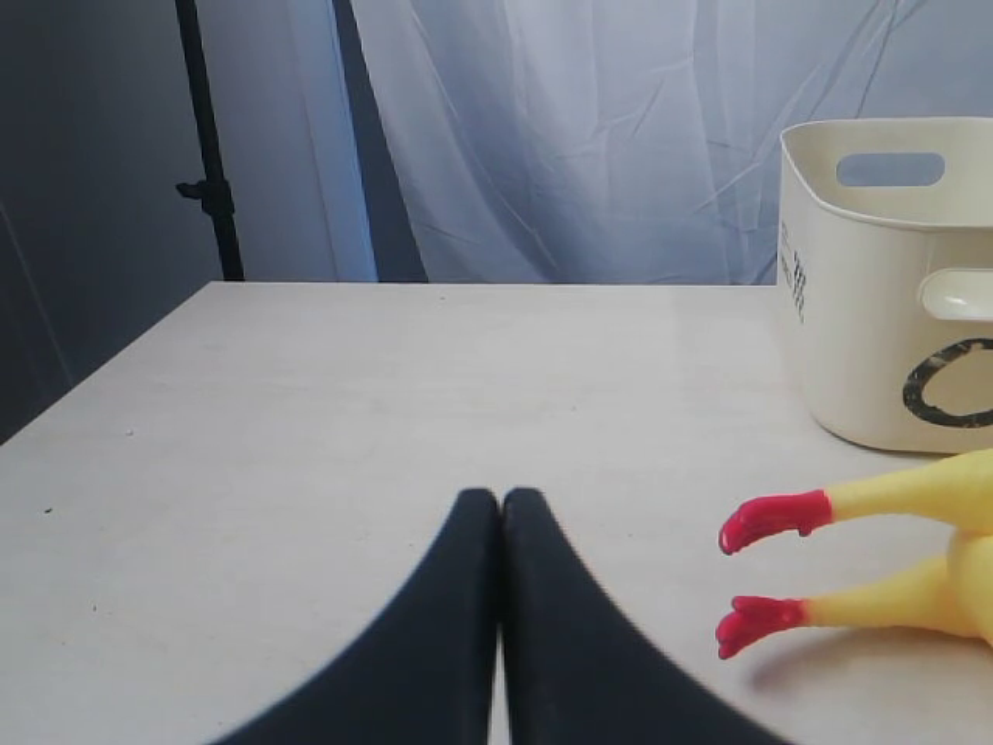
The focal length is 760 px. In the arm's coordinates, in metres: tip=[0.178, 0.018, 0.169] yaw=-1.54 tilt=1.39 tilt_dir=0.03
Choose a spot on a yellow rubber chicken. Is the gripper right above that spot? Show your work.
Yellow rubber chicken: pixel (942, 593)
Where the gripper would land: below the picture
Offset right in the picture ~ 0.175 m
Offset up in the picture ~ 0.132 m
Picture right, in the arm's axes = (cos(yaw), sin(yaw)) = (cos(-1.54), sin(-1.54)) = (0.031, -1.000)
Picture up, in the arm's axes = (-sin(yaw), cos(yaw)) = (1.000, 0.031)
Move = offset right * picture right + offset up * picture up = 0.175 * (0.031, -1.000) + 0.132 * (1.000, 0.031) = (0.137, -0.171) m
New position = tip + move = (0.178, 0.018) + (0.137, -0.171) = (0.315, -0.153) m
Distance to move = sqrt(0.137**2 + (-0.171)**2) = 0.219 m
Lined up (within 0.02 m)? 0.219 >= 0.02, so no
